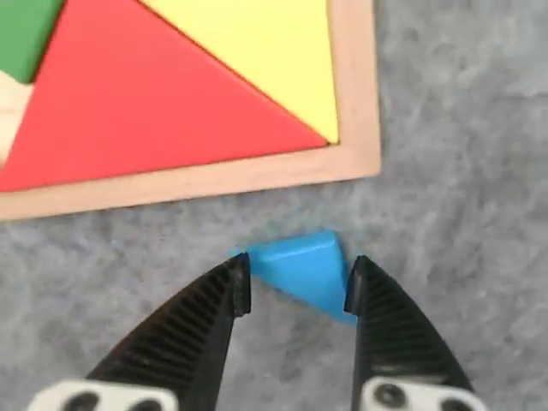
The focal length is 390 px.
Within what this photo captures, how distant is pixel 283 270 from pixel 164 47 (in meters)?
0.07

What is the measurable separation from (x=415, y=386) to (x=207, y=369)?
0.04 metres

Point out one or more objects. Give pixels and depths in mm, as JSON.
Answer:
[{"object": "wooden tray", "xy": [215, 177], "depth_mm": 109}, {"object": "carpet", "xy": [479, 128], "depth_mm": 111}, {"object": "blue triangle", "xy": [301, 272], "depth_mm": 123}]

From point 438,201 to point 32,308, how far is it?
15.0 cm

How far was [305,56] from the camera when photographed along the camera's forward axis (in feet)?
0.31

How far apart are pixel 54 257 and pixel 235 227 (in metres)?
0.07

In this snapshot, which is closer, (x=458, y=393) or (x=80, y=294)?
(x=458, y=393)

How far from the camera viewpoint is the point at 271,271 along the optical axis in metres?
0.12

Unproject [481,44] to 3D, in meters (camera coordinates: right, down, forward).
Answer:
(0.055, -0.040, 0.101)

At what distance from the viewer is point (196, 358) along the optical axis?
0.09 meters

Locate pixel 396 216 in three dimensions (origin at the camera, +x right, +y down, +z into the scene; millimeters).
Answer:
(41, 5, 125)

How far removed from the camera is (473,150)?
114 millimetres

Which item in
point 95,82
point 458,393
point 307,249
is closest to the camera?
point 458,393

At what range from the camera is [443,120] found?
0.11 meters

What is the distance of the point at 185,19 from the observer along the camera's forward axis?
0.293ft

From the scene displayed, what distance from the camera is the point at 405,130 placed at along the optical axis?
0.11 metres

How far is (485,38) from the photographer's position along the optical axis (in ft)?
0.33

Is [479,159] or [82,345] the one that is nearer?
[479,159]
